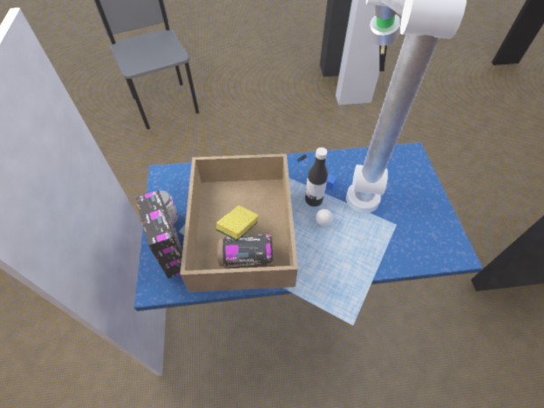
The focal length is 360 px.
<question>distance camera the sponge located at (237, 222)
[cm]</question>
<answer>102 cm, roughly.</answer>
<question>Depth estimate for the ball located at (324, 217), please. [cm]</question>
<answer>Close to 110 cm.</answer>
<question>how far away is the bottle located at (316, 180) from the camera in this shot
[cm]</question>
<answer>About 106 cm from the camera.</answer>
